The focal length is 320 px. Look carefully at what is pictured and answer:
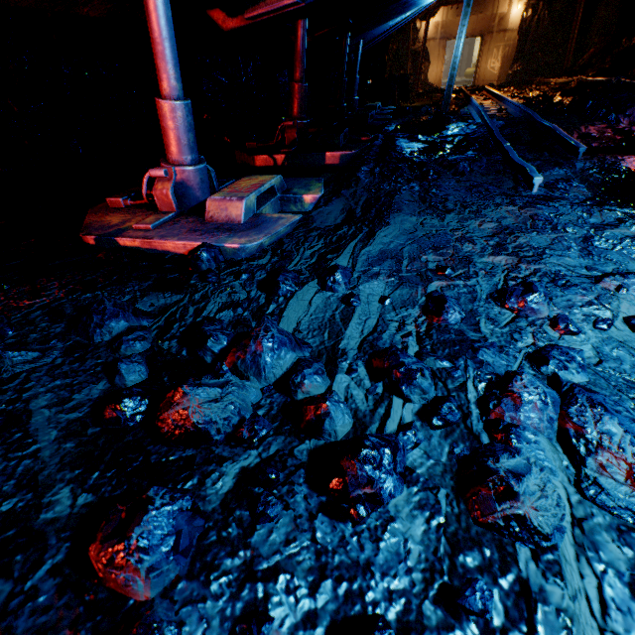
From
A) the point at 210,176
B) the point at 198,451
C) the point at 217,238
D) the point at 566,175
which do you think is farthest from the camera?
the point at 566,175

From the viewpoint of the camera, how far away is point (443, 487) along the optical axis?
3.12 feet

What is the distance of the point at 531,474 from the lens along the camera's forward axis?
36.7 inches

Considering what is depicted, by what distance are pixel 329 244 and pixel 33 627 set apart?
7.07 ft

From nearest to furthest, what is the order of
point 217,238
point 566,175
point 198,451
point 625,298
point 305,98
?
point 198,451 → point 625,298 → point 217,238 → point 566,175 → point 305,98

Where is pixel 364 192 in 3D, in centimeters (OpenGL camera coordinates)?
(51, 134, -342)

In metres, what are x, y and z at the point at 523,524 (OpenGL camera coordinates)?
(0.54, -0.54, -0.83)

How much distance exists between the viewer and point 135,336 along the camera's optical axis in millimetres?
1523

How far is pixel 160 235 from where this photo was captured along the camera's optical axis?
2377mm

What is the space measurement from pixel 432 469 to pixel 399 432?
14cm

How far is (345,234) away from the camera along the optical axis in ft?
8.05

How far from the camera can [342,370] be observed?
1365 millimetres

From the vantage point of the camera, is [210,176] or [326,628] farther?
[210,176]

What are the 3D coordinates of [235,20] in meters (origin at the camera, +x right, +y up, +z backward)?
(-0.99, 3.60, -3.84)

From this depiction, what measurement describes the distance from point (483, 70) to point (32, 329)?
78.7 feet

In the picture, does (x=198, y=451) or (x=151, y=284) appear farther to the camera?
(x=151, y=284)

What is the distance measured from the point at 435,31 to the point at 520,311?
22737mm

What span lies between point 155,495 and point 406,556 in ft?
2.12

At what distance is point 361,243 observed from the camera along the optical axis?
2297 mm

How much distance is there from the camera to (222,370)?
135cm

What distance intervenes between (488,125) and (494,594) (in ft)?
22.8

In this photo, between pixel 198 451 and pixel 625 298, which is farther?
pixel 625 298

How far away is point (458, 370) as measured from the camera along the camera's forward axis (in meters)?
1.29
